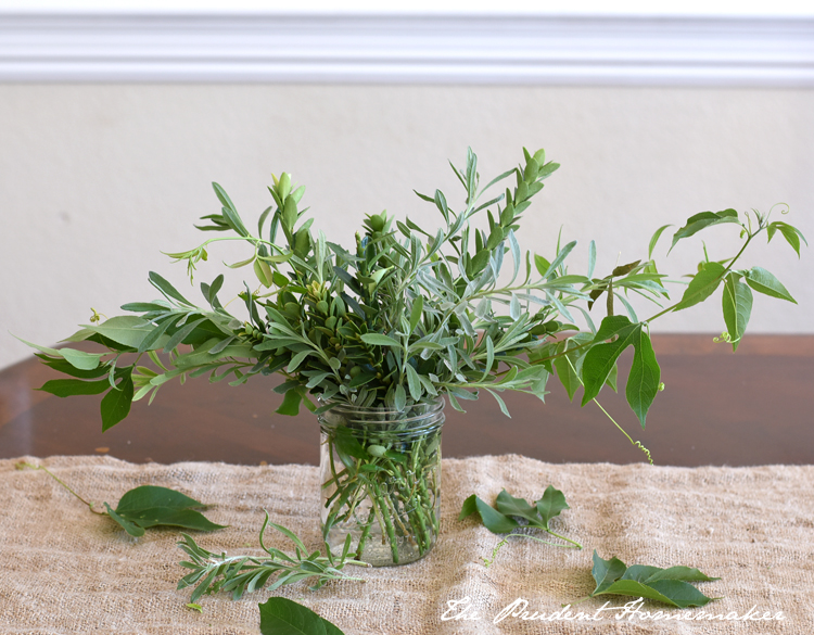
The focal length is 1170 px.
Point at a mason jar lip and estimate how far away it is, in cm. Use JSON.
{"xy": [385, 413], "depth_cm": 78.4}
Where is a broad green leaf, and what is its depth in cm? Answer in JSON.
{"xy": [649, 582], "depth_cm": 78.8}
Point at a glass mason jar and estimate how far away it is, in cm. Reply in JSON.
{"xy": [382, 481], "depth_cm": 80.2}
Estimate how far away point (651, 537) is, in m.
0.872
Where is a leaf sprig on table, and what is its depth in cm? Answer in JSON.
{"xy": [145, 507], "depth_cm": 90.2}
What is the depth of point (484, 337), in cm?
77.9
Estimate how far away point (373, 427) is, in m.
0.787
